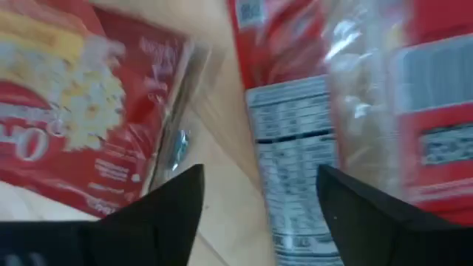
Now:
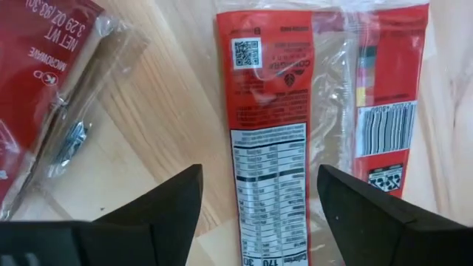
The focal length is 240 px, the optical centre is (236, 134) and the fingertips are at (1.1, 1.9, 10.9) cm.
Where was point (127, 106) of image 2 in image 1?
[215, 112]
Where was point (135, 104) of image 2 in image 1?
[221, 109]
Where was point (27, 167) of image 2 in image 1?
[150, 171]
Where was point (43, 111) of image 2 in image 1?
[157, 126]
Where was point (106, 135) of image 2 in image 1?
[202, 140]
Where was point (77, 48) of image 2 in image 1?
[173, 71]
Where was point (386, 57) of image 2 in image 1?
out of view
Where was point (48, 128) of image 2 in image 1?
[161, 139]
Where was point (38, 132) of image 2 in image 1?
[155, 143]
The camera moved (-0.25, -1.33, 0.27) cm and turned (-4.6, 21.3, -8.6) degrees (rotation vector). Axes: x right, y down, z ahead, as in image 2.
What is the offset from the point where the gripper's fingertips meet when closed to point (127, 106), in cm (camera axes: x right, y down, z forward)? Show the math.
Same point in image 1: (215, 112)
Lens distortion: small
With the camera's turn undone = (215, 112) rotated by (4.6, -21.3, 8.6) degrees = (123, 78)
Parallax in y = 78 - 106 = -28 px
Pixels from centre = 78 - 134 = -56 px
Depth = (focal length * move down - pixels from centre * move ahead) / parallax = (240 * (-1.33) - (-56) * 0.27) / (-28) = (-319.2 - (-15.12)) / (-28) = -304.08 / (-28) = 10.9 cm
Right of the camera = (x - centre x) * depth / focal length = (127 - 236) * 10.9 / 240 = -5.0 cm
Down from the camera = (y - centre y) * depth / focal length = (106 - 134) * 10.9 / 240 = -1.3 cm
From the fingertips = (right, down, depth) - fingertips = (-5.0, -1.3, 10.9) - (1.1, 1.9, 10.9) = (-6.1, -3.2, 0.0) cm
Between the fingers? no
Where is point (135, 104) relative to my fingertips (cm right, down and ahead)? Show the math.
Same point in image 1: (221, 109)
Lens distortion: small
With the camera's turn undone = (221, 109) rotated by (4.6, -21.3, 8.6) degrees = (130, 76)
Parallax in y = 76 - 104 = -28 px
Pixels from centre = 76 - 134 = -58 px
Depth = (focal length * move down - pixels from centre * move ahead) / parallax = (240 * (-1.33) - (-58) * 0.27) / (-28) = (-319.2 - (-15.66)) / (-28) = -303.54 / (-28) = 10.8 cm
Right of the camera = (x - centre x) * depth / focal length = (135 - 236) * 10.8 / 240 = -4.5 cm
Down from the camera = (y - centre y) * depth / focal length = (104 - 134) * 10.8 / 240 = -1.4 cm
From the fingertips = (right, down, depth) - fingertips = (-4.5, -1.4, 10.8) - (1.1, 1.9, 10.9) = (-5.6, -3.3, -0.1) cm
Between the fingers? no
